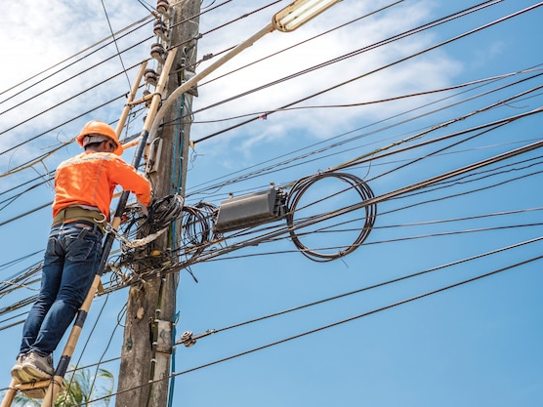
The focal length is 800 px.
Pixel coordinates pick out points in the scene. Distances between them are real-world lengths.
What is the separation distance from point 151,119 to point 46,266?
1.96 m

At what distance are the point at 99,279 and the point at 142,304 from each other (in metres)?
0.72

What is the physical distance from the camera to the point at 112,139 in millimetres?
6817

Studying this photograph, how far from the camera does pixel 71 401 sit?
17702 millimetres

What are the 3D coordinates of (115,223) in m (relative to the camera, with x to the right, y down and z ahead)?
(-1.29, 0.16, 6.60)

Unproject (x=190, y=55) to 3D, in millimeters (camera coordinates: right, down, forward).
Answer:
(-833, -1535, 8249)

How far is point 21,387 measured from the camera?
5.77 m

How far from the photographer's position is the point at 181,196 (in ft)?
23.7

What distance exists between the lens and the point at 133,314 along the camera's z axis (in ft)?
22.3

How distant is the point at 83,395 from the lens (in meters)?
17.0

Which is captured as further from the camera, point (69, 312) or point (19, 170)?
point (19, 170)

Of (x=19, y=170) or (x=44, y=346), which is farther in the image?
(x=19, y=170)

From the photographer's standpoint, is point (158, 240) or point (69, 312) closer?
point (69, 312)

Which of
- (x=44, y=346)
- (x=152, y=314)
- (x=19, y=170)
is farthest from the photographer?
(x=19, y=170)

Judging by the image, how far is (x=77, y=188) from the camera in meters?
6.33

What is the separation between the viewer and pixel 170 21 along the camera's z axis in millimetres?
8364

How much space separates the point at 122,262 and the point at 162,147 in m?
1.21

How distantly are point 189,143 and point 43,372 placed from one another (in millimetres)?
3004

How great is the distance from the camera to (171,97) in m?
7.48

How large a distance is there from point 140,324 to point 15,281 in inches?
89.6

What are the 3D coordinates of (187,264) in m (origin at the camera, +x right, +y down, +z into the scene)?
(-0.73, 0.52, 6.89)

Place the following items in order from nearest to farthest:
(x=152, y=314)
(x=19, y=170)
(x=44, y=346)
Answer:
1. (x=44, y=346)
2. (x=152, y=314)
3. (x=19, y=170)

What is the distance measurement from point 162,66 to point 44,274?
2.87 metres
